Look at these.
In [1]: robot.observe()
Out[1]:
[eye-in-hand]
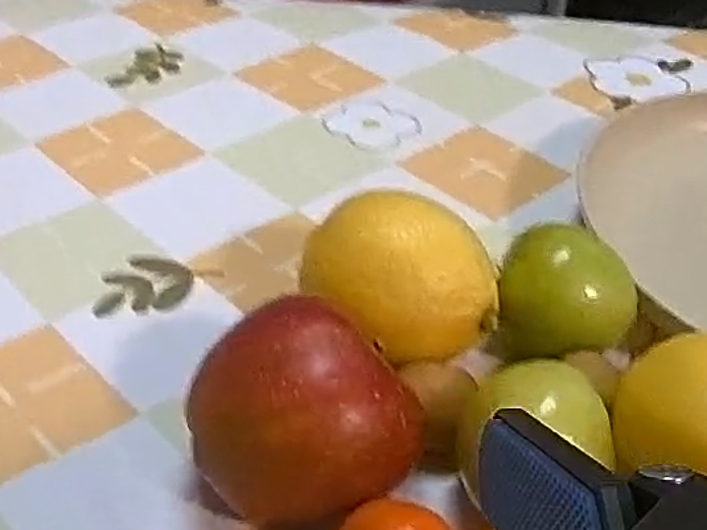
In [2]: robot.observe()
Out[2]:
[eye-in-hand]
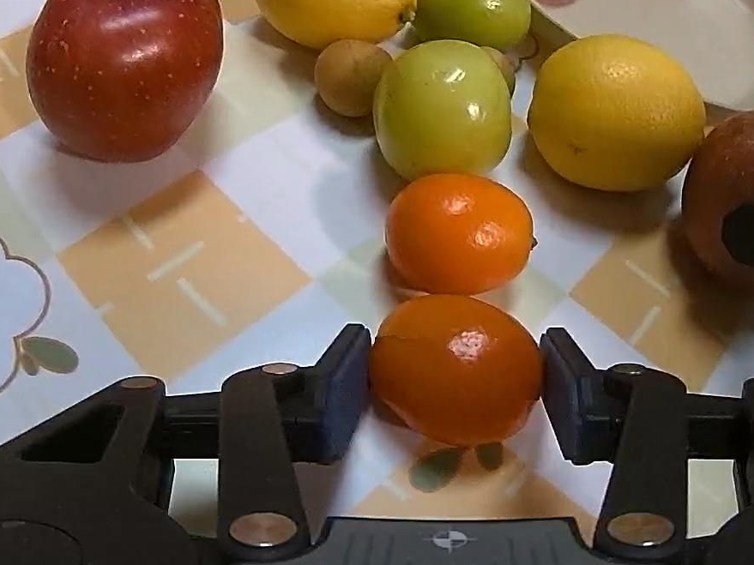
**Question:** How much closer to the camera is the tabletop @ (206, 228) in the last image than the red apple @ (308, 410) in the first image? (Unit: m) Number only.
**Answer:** 0.053

